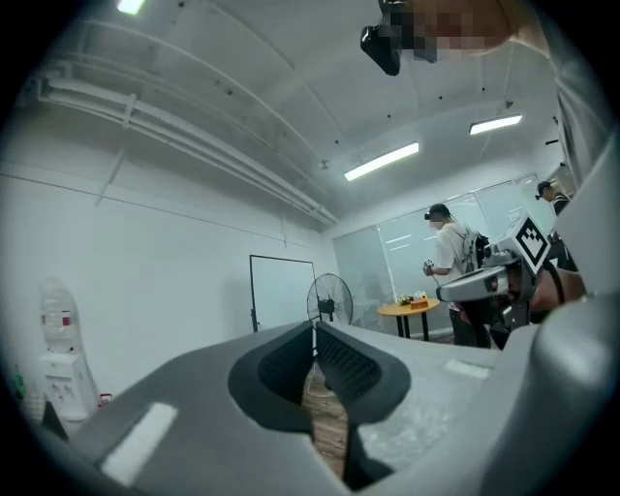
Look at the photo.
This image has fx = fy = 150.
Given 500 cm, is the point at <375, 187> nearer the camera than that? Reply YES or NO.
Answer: YES
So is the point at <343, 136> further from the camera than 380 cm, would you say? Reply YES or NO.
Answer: NO
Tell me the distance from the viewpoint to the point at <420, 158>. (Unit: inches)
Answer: It's roughly 95.7 in from the lens.
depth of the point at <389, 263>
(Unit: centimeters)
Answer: I'd say 265.5 cm.
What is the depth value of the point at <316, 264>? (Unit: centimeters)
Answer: 311.6 cm from the camera.
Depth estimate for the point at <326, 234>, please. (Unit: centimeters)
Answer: Roughly 355.7 cm.
